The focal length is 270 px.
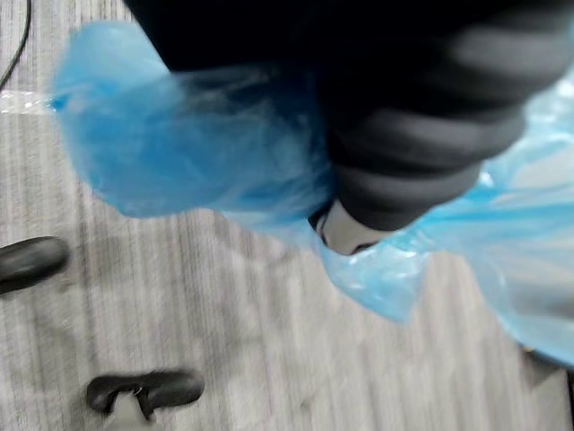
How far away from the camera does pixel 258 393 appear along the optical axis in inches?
24.13

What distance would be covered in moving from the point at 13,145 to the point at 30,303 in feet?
0.864

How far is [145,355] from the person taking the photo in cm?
51.0

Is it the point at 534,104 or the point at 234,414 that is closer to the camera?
the point at 534,104

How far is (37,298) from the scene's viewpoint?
1.454 ft

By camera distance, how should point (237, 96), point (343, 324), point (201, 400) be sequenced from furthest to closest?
point (343, 324)
point (201, 400)
point (237, 96)

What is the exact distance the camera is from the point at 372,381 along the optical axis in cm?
78.8

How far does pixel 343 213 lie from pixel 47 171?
1.937ft

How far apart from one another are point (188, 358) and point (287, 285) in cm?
26.1

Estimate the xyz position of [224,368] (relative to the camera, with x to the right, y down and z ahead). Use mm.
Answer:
(-151, 311, 580)

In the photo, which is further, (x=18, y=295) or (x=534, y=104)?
(x=18, y=295)

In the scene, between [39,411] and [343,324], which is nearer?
[39,411]

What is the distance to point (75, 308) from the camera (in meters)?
0.466

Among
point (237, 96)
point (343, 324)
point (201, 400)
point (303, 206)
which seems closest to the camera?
point (237, 96)

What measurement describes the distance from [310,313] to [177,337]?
32.1 cm

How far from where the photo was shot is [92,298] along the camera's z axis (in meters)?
0.478

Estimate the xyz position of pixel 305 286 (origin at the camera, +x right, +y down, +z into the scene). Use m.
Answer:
(0.027, 0.165, 0.699)

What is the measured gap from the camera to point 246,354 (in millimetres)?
605

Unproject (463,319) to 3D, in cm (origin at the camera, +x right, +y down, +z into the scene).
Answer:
(64.9, 37.0, 104.3)

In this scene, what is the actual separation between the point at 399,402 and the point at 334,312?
38.4cm

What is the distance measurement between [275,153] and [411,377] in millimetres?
1015

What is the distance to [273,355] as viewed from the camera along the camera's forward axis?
63.8 centimetres

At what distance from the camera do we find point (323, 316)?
0.720 meters
